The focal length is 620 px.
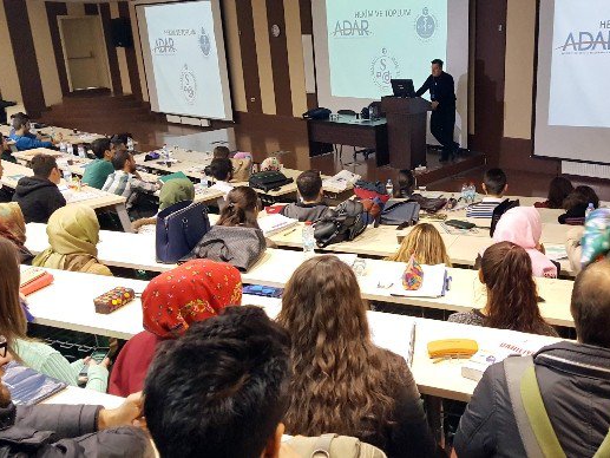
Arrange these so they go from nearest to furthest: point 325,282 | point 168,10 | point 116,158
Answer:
point 325,282 < point 116,158 < point 168,10

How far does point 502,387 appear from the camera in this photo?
1.51 metres

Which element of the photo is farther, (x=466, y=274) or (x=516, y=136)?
(x=516, y=136)

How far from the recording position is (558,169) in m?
8.34

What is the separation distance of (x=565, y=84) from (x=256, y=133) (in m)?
6.37

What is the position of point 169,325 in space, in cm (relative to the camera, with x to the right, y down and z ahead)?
(-45, 32, 206)

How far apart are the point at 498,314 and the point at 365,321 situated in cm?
84

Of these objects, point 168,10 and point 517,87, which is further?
point 168,10

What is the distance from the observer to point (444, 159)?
29.3 feet

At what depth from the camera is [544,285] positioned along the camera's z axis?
3.11 m

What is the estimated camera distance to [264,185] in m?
6.62

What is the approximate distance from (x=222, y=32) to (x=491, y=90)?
6.35 meters

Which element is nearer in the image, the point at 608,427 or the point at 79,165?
the point at 608,427

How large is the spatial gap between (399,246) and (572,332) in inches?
54.2

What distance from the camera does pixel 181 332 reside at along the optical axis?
207cm

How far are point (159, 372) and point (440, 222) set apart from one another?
4.38 meters

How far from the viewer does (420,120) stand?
27.4 ft

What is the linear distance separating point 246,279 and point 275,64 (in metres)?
9.40

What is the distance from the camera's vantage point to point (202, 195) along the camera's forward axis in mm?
6156

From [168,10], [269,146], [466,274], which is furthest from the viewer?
[168,10]

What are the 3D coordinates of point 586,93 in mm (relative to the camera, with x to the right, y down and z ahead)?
(3524, -1688, 7694)

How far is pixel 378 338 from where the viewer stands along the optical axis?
2.52 meters

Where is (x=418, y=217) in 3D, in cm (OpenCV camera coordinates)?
(96, -10, 526)
